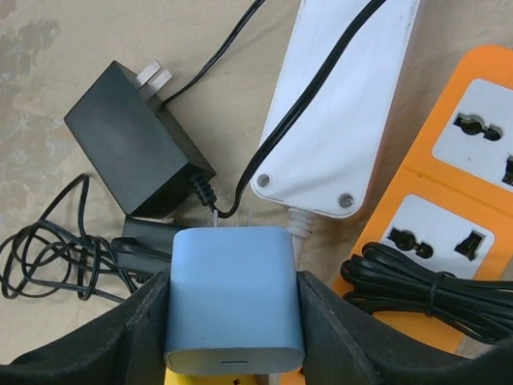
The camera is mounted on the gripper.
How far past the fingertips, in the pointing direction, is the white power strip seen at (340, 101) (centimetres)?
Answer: about 7.0 centimetres
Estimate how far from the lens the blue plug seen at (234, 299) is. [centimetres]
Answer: about 12.7 centimetres
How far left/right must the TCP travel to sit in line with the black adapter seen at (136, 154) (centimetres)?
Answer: 4.8 centimetres left
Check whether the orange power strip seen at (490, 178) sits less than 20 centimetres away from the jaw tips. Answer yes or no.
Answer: yes
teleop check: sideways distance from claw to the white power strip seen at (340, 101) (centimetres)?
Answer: 4.3 centimetres right
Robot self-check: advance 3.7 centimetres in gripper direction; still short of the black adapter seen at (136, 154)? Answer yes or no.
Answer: yes
